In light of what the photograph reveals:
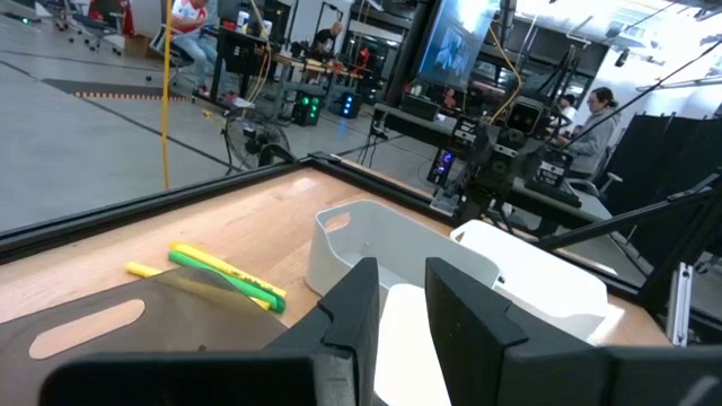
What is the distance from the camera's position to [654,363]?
35mm

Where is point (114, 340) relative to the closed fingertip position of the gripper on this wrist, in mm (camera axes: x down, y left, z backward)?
(81, 198, -162)

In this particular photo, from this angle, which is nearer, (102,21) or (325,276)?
(325,276)

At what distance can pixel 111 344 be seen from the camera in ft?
0.876

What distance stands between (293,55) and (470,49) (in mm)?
2679

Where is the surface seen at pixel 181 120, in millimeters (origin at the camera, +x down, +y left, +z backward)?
(-765, 1618, -3211)

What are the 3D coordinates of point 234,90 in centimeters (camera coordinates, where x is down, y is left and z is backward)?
(-115.5, 129.6, -362.8)

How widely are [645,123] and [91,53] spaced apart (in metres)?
6.015

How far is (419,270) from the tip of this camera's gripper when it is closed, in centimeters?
36.7

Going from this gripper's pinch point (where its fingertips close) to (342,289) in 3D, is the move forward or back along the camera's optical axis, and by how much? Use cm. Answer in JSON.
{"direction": "back", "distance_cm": 2.7}

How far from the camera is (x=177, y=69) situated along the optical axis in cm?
355.4

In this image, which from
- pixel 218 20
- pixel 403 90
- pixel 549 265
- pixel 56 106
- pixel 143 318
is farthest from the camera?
pixel 218 20

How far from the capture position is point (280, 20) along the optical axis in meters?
3.437

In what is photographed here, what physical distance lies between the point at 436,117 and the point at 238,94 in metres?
2.998

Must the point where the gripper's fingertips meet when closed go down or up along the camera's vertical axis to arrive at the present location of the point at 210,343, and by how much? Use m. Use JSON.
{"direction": "down", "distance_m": 0.091}

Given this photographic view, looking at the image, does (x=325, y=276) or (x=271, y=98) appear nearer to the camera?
(x=325, y=276)

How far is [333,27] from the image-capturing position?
3726 millimetres

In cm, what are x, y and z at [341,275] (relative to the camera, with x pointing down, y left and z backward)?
(6.9, 2.3, -36.6)

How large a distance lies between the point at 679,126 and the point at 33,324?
4.527m

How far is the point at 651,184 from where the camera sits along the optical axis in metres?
3.417

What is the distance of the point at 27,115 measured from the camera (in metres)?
2.400

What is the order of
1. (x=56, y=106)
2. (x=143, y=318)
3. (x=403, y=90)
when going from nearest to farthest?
(x=143, y=318)
(x=403, y=90)
(x=56, y=106)

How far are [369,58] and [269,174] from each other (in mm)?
3653

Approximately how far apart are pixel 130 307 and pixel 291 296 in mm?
145

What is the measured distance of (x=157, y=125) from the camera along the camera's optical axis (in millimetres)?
2966

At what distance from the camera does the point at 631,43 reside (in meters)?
3.735

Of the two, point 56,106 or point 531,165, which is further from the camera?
point 56,106
